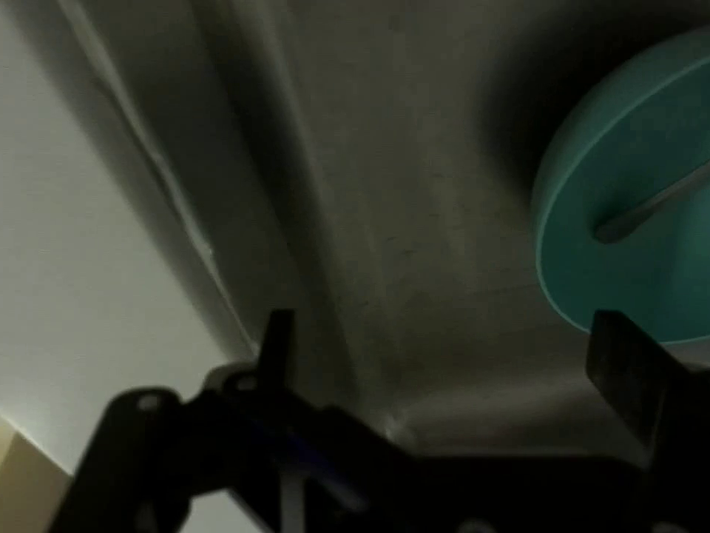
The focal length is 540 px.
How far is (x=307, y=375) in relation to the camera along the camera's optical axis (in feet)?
0.83

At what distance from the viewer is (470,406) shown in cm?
46.9

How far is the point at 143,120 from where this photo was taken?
0.463ft

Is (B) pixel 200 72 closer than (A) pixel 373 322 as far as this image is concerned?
Yes

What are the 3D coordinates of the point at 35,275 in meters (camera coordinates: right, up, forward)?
(-0.095, -0.003, 0.159)

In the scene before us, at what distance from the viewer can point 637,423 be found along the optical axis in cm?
13.6

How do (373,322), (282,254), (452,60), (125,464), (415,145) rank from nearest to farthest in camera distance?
(125,464) → (282,254) → (452,60) → (415,145) → (373,322)

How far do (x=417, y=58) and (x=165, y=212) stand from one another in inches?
6.87

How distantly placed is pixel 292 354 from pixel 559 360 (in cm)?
36.8

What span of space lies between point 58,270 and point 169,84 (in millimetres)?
64

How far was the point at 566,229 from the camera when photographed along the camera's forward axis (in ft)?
1.02

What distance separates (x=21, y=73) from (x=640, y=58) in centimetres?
23.4

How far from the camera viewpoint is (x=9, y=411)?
0.661 feet

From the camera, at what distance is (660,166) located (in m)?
0.32

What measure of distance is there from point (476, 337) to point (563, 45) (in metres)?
0.22

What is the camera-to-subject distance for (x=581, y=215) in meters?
0.32

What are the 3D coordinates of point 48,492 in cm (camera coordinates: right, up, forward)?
(-90.1, -66.5, 156.7)

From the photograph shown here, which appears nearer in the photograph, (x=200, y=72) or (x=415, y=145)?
(x=200, y=72)

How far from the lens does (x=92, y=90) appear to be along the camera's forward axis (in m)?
0.13

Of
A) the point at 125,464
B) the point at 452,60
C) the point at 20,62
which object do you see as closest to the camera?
the point at 125,464

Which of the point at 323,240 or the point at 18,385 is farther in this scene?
the point at 323,240

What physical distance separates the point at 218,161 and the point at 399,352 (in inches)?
10.64

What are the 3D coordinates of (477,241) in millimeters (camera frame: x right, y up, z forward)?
(80, 16, 360)
